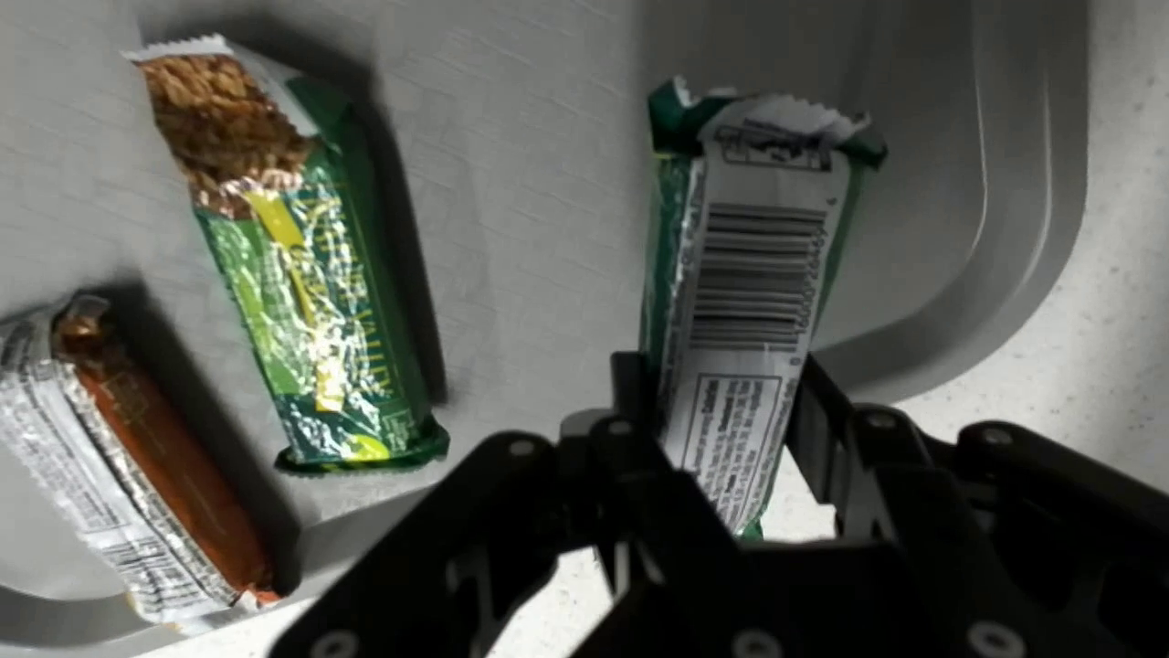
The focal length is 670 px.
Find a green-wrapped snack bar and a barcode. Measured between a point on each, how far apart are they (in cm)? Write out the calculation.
Green-wrapped snack bar: at (258, 124), depth ≈ 16.1 cm
Barcode: at (764, 238), depth ≈ 13.0 cm
Offset in the image plane ≈ 11.8 cm
Depth offset = 16.1 - 13.0 = 3.1 cm
Distance = sqrt(offset in the image plane^2 + depth offset^2) = sqrt(11.8^2 + 3.1^2) = 12.2 cm
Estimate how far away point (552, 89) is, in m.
0.178
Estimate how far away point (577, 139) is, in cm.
18.5
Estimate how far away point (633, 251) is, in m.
0.203
